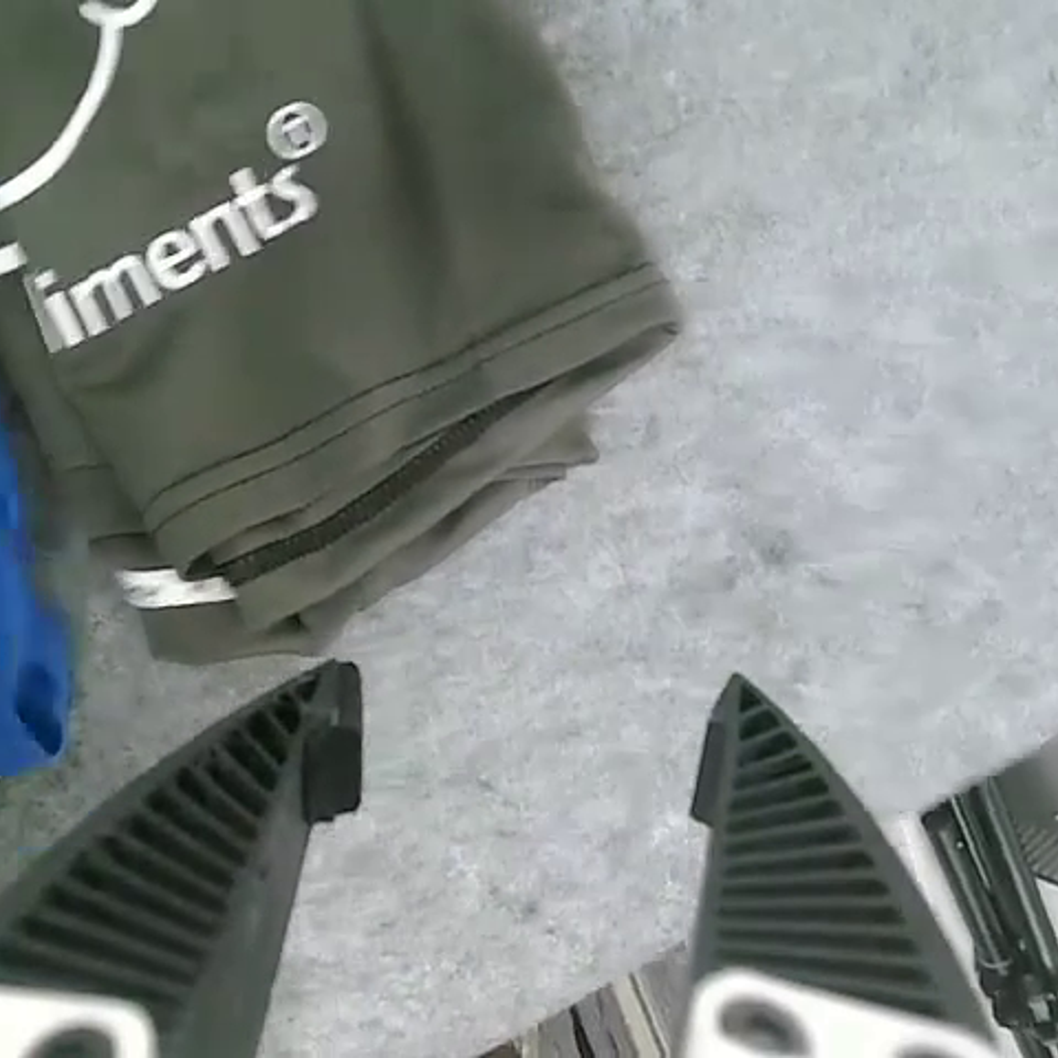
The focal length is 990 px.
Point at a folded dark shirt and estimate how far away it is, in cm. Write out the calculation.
Pixel: (296, 287)
Edge pixels: (0, 369), (556, 78)
Apparent size = √((556 − 0)² + (369 − 78)²) = 628 px
True size ≈ 15.7 cm
Distance from the camera = focal length × true size / apparent size = 990 × 15.7 / 628 = 24.8 cm
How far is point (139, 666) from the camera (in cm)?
26.3
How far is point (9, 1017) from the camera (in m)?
0.072
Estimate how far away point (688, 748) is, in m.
0.307
